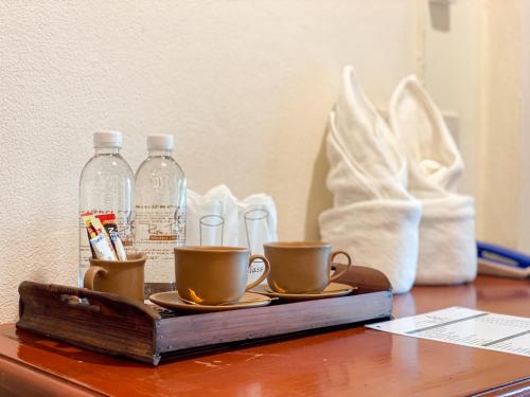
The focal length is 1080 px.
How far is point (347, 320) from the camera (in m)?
1.368
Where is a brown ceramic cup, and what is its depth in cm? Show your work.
Pixel: (214, 273)
Opposite edges: (175, 275), (268, 271)
Apparent span = √((268 − 175)² + (275 − 271)²) = 93 px
Real span ≈ 10.8 cm
Distance = focal length × real span ÷ apparent span = 1080 × 10.8 ÷ 93 = 125.4 cm
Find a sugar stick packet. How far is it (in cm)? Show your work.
Pixel: (113, 234)
Opposite edges: (104, 214), (124, 259)
Apparent span = √((124 − 104)² + (259 − 214)²) = 49 px
Real span ≈ 6.2 cm
Distance = focal length × real span ÷ apparent span = 1080 × 6.2 ÷ 49 = 136.7 cm
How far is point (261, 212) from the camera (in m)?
1.563
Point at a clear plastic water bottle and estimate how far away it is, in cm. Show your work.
Pixel: (159, 212)
Opposite edges: (159, 290), (161, 136)
Apparent span = √((161 − 159)² + (290 − 136)²) = 154 px
Real span ≈ 20.7 cm
Distance = focal length × real span ÷ apparent span = 1080 × 20.7 ÷ 154 = 145.2 cm
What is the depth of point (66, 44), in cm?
145.0
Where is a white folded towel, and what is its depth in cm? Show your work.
Pixel: (370, 190)
Opposite edges: (345, 69), (395, 291)
Apparent span = √((395 − 345)² + (291 − 69)²) = 228 px
Real span ≈ 36.1 cm
Distance = focal length × real span ÷ apparent span = 1080 × 36.1 ÷ 228 = 171.0 cm
